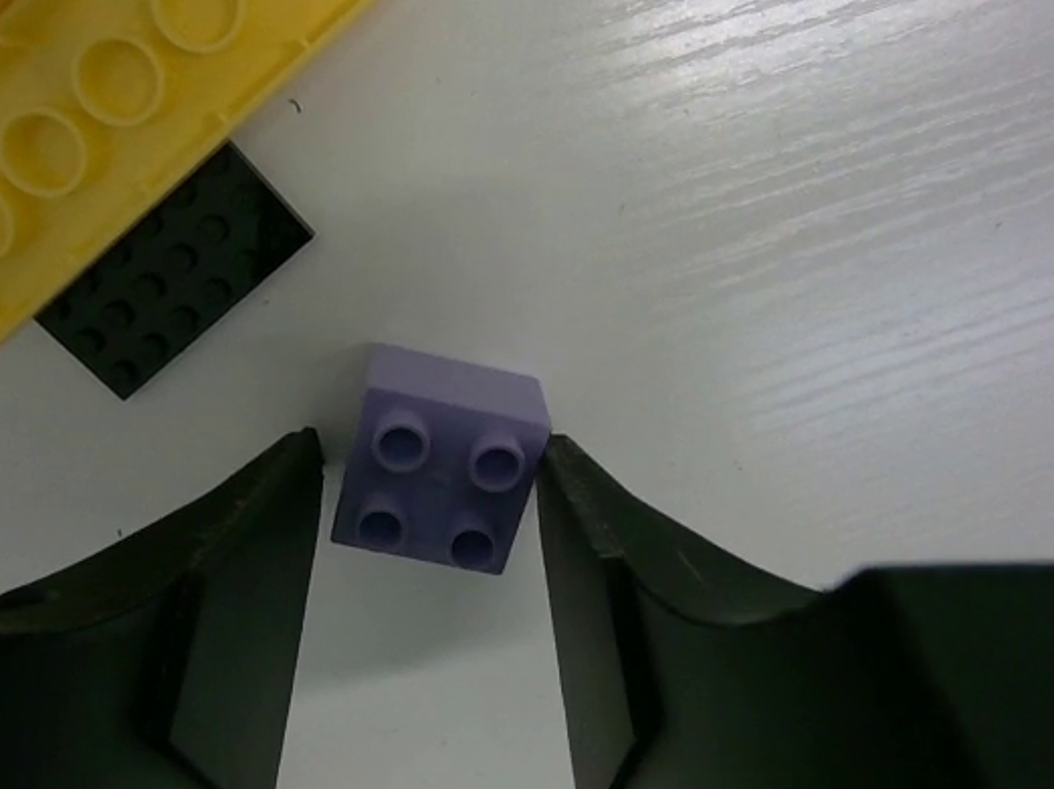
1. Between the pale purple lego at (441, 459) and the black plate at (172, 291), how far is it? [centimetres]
I get 5.5 centimetres.
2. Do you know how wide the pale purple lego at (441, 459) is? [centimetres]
Around 3.0 centimetres, I'd say.
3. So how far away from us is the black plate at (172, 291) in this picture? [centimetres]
13.7 centimetres from the camera.
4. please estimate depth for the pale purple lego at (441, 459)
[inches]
Somewhere near 5.2 inches.
